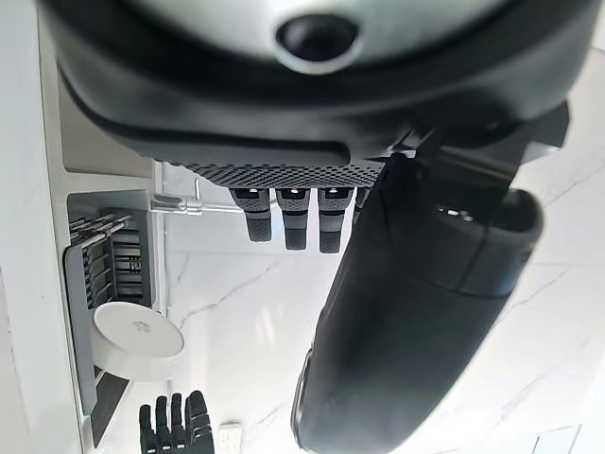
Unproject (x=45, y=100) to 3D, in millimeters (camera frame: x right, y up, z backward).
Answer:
(-238, 121, -248)

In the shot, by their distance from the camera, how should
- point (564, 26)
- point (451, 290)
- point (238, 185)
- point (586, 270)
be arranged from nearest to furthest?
point (564, 26), point (451, 290), point (238, 185), point (586, 270)

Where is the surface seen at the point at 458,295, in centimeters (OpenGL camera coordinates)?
(3.1, -1.3, -6.3)

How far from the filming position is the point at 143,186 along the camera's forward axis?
21.38 inches

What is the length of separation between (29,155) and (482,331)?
33.2 centimetres

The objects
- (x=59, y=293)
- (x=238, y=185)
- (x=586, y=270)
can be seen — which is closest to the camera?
(x=238, y=185)

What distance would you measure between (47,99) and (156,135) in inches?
11.72

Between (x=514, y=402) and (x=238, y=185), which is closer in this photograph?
(x=238, y=185)

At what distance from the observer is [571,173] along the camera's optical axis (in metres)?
0.901

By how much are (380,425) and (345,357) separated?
0.023 meters

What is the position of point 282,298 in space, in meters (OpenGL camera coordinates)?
(-0.107, -0.187, -0.886)

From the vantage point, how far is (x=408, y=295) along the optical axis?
66 mm

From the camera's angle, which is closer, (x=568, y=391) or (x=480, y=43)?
(x=480, y=43)

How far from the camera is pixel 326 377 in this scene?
3.22 inches

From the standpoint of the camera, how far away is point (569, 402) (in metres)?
1.167

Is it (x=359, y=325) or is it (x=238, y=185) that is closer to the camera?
(x=359, y=325)

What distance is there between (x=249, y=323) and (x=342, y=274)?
85.5 cm

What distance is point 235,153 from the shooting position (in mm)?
67

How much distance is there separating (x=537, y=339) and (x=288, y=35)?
1.326 m

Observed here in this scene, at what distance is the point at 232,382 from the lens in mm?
886

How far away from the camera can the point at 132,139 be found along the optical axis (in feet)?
0.197

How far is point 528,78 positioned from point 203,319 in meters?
0.888

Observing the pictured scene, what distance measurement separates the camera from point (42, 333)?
0.253 meters
